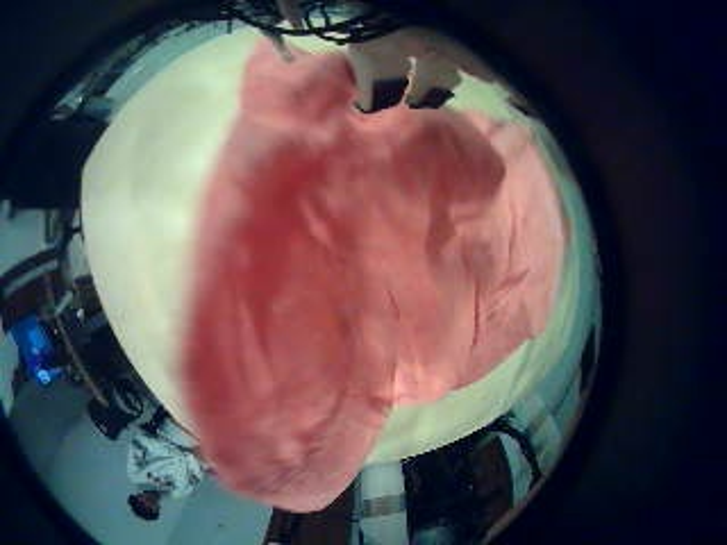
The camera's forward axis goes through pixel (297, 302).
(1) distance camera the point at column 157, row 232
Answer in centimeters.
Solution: 13.0 cm
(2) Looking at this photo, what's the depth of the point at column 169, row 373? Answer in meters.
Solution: 0.211 m
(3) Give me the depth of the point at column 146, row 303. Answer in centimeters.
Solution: 16.6 cm
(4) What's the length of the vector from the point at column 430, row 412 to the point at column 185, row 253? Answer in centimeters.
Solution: 33.8 cm
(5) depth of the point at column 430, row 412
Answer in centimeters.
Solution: 16.1 cm
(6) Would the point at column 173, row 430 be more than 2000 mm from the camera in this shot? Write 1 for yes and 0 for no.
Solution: 0
